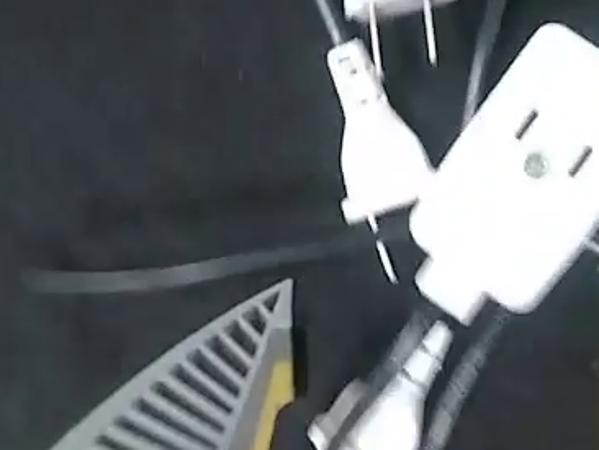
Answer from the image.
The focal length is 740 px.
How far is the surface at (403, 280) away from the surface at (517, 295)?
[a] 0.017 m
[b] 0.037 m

[b] 0.037 m

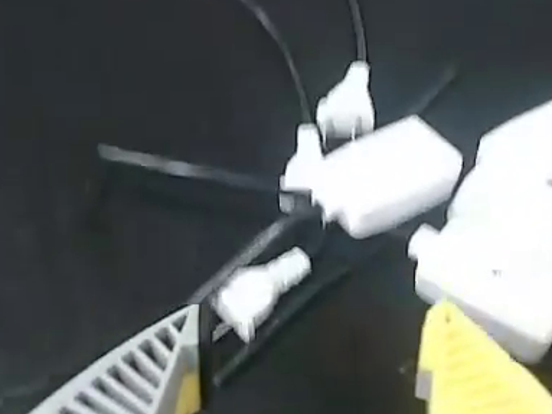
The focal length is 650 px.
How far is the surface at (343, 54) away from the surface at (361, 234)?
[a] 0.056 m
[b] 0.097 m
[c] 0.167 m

[b] 0.097 m

